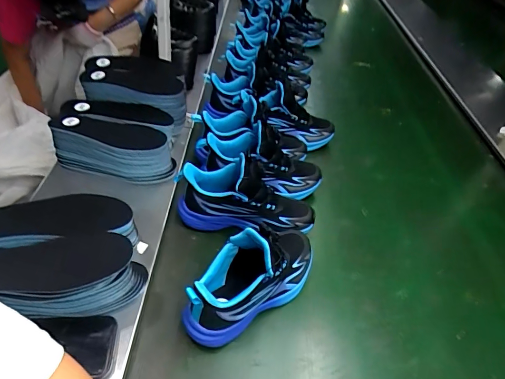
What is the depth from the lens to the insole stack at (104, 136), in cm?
72.2
